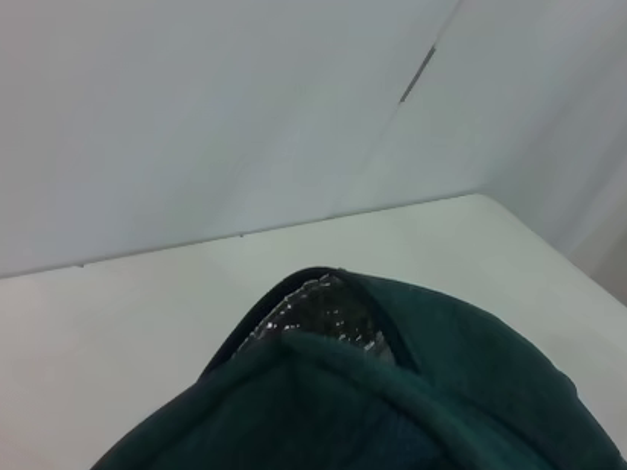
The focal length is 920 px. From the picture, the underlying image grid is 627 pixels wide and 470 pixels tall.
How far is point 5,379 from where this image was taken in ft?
1.354

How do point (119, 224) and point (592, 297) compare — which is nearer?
point (119, 224)

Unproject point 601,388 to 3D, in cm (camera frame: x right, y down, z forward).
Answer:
(22.1, 11.8, 70.4)

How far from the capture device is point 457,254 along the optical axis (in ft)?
2.502

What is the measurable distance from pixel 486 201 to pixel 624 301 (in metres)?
0.816

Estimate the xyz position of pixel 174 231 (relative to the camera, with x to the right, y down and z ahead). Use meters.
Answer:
(-0.082, -0.002, 0.547)

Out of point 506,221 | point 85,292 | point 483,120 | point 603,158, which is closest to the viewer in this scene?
point 85,292

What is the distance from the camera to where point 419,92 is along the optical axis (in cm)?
63.3

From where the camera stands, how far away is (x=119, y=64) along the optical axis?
40.7 cm

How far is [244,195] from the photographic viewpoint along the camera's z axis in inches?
22.46

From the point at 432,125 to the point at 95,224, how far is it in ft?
0.985

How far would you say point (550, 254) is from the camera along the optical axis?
2.852ft

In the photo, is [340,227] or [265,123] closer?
[265,123]

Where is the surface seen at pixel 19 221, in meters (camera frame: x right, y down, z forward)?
(-0.137, -0.006, 0.439)

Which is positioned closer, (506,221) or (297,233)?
(297,233)

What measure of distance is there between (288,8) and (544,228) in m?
0.779

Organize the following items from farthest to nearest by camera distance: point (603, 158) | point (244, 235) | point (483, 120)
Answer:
point (603, 158), point (483, 120), point (244, 235)

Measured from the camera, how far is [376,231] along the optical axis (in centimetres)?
71.8

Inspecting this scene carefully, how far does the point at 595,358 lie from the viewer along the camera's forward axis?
2.428ft

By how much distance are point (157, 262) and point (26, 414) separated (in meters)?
0.154

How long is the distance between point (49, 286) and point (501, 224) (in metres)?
0.500

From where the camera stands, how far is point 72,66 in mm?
388

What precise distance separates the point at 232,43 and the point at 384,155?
240 mm
